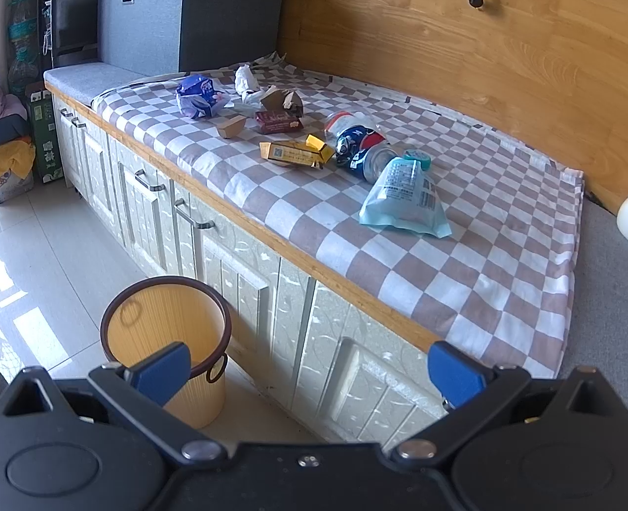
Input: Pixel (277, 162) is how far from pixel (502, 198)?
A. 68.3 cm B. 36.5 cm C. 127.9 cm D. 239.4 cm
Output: B
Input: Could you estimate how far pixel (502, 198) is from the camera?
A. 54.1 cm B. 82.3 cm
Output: A
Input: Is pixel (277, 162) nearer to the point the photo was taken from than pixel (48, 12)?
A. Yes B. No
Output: A
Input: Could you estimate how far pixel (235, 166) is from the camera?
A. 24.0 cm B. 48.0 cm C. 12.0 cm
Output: B
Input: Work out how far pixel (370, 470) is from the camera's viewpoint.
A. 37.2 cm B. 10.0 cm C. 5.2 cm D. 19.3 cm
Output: C
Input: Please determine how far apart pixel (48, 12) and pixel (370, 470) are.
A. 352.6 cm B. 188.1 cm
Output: B
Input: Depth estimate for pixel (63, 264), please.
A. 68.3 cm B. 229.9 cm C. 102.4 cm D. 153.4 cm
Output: C
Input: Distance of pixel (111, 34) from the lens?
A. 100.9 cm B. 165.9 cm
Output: A
